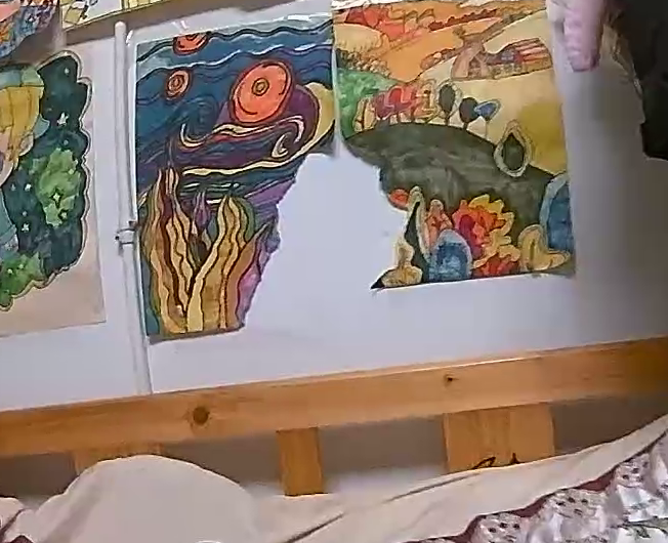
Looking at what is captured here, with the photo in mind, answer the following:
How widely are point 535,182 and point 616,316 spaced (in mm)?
186

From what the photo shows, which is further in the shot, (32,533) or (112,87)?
(112,87)

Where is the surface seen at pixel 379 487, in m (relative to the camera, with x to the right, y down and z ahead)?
(0.048, 0.243, 0.843)

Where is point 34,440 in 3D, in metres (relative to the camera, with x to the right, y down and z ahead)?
(-0.387, 0.199, 0.905)

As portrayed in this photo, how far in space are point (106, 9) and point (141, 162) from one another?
0.720 feet

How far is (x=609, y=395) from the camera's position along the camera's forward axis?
80.6cm

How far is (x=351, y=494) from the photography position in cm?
81.3

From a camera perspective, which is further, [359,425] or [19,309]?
[19,309]

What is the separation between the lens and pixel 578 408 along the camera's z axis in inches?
31.94

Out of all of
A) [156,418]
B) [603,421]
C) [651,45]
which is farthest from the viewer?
[156,418]

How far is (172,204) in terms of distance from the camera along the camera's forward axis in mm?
948

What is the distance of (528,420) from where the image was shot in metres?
0.816

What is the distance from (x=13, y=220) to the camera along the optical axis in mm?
978

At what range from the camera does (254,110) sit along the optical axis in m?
0.936

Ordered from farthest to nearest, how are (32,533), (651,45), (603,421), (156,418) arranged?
1. (156,418)
2. (603,421)
3. (32,533)
4. (651,45)

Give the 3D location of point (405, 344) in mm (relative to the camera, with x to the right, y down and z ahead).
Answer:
(84, 87, 903)

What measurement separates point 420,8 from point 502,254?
323mm

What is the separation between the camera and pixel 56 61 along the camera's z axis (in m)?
0.975

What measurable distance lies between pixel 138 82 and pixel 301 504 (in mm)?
564

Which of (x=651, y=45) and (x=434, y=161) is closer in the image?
(x=651, y=45)

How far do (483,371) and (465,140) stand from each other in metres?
0.276

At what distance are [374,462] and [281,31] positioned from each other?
1.759ft

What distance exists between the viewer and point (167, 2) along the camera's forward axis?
95.3 centimetres
